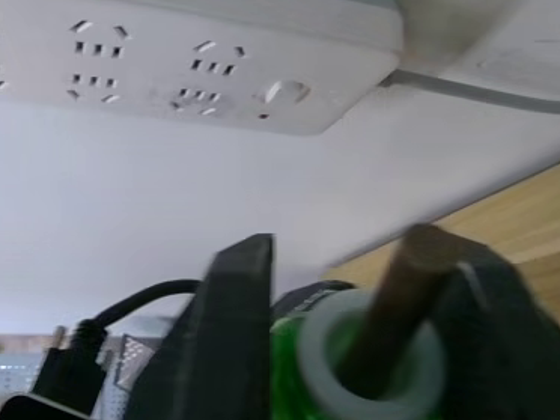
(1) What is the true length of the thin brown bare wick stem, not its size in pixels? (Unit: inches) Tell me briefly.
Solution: Somewhere around 1.0 inches.
